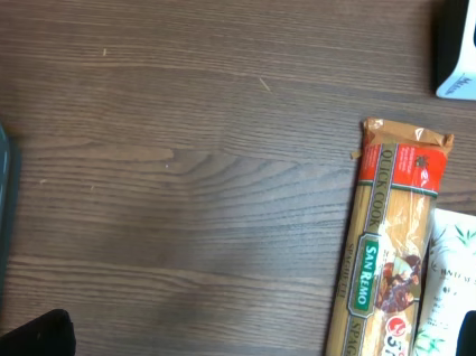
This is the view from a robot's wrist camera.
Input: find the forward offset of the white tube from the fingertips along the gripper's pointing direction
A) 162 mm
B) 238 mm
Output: B) 238 mm
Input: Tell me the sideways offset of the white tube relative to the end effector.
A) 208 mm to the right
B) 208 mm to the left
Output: A) 208 mm to the right
